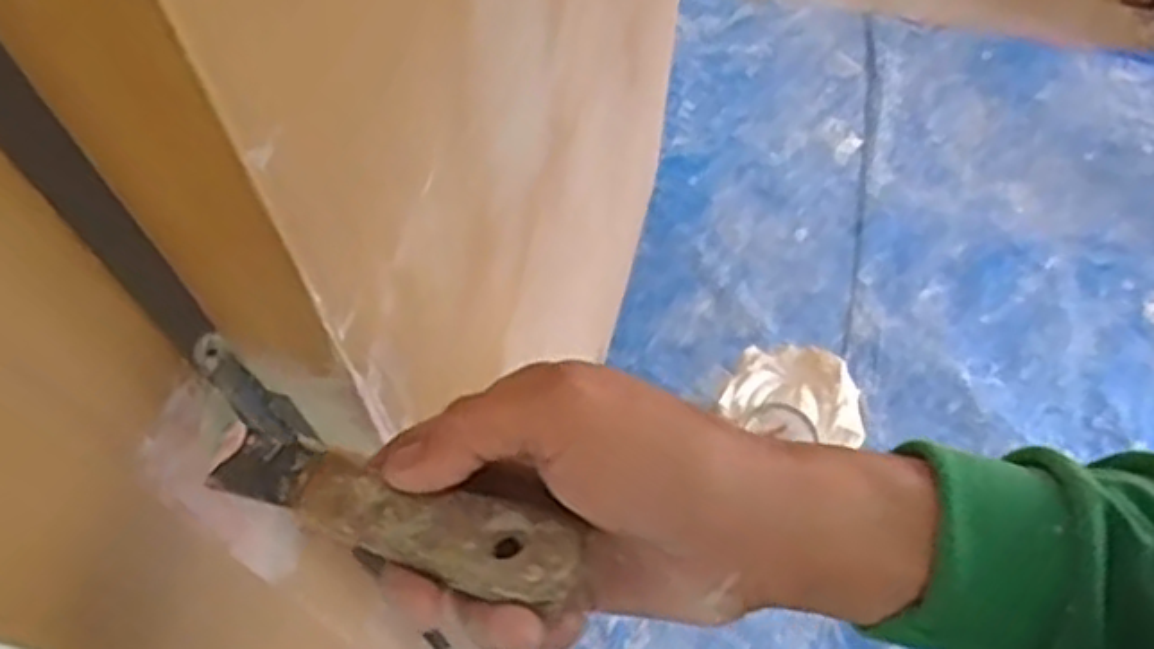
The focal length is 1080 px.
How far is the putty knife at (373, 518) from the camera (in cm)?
32.1
